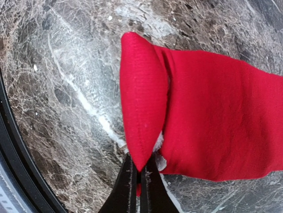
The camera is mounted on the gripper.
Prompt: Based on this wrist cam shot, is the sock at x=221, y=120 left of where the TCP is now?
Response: No

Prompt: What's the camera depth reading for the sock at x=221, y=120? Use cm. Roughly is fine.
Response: 8 centimetres

